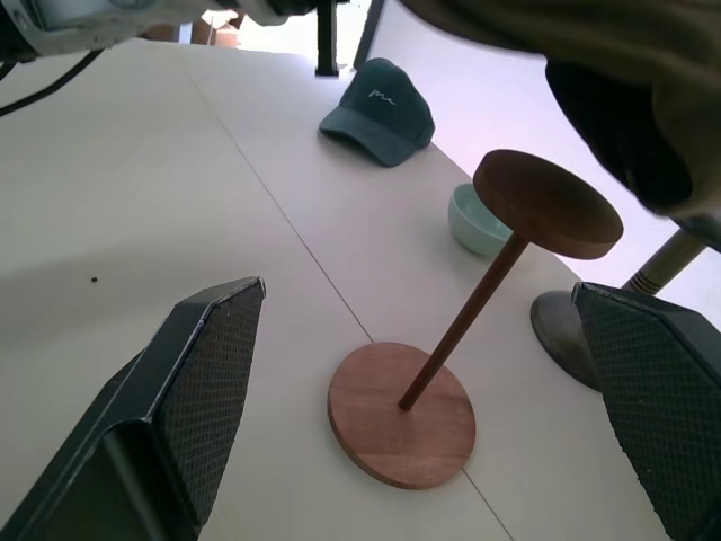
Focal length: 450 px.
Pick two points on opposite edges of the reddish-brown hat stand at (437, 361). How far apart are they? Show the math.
Real size ≈ 26.7 cm
Edge pixels: (364, 470), (568, 171)
Size in the image = √((568 − 364)² + (470 − 171)²) = 362 px
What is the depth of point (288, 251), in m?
0.519
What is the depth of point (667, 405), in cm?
7.1
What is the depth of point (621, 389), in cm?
8.5
